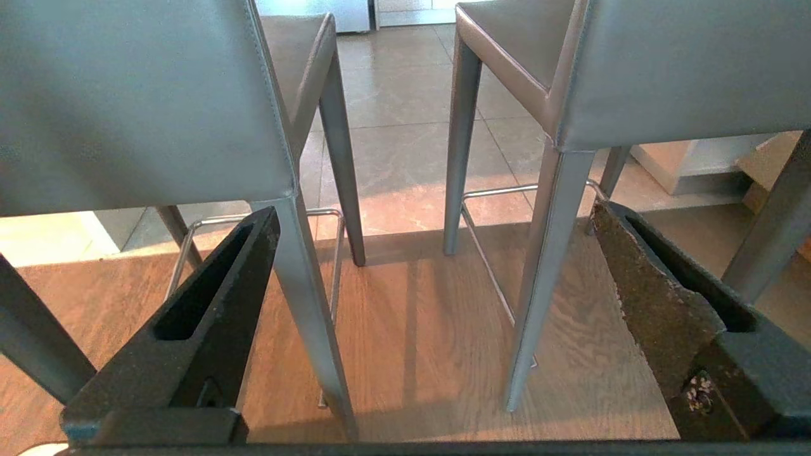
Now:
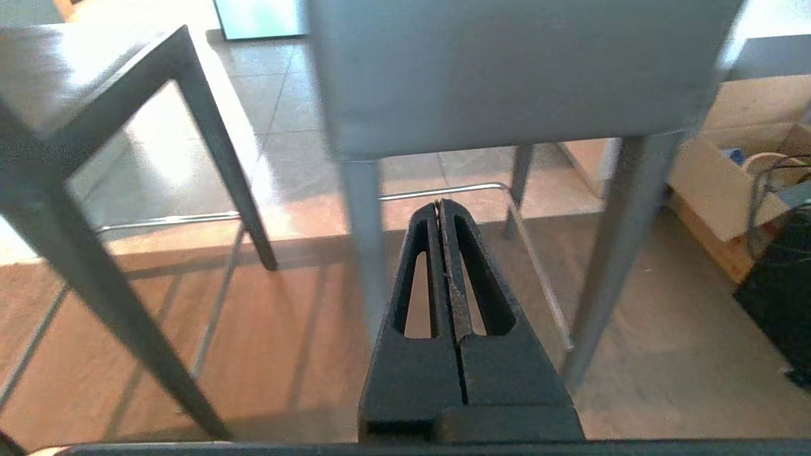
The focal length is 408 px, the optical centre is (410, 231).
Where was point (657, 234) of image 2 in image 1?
[735, 231]
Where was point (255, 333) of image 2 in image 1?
[356, 328]
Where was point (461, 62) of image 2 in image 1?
[715, 54]
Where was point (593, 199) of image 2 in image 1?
[665, 195]
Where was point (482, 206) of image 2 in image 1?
hidden
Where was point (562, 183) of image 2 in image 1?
[632, 181]
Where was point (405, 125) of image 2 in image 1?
[639, 115]
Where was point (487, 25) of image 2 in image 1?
[755, 16]
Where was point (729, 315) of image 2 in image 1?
out of view
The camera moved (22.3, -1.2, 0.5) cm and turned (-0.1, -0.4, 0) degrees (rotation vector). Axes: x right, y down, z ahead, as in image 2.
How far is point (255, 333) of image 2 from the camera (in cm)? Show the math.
In image 1: (356, 328)
Lens distortion: small
With the camera's turn undone = (356, 328) rotated by (0.1, 0.4, 0) degrees = (359, 327)
Disparity in x = 359 - 255 = 104 px
Pixels from centre = 359 - 410 = -51 px
Depth = (focal length * move right - pixels from centre * move ahead) / disparity = (408 * 22.3 - (-51) * 0.5) / 104 = (9098.4 - (-25.5)) / 104 = 9123.9 / 104 = 87.7 cm
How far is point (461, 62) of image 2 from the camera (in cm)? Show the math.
In image 1: (715, 54)
Lens distortion: small
With the camera's turn undone = (715, 54) rotated by (0.1, 0.4, 0) degrees = (720, 52)
Disparity in x = 720 - 461 = 259 px
Pixels from centre = 720 - 410 = 310 px
Depth = (focal length * move right - pixels from centre * move ahead) / disparity = (408 * 22.3 - 310 * 0.5) / 259 = (9098.4 - 155) / 259 = 8943.4 / 259 = 34.5 cm
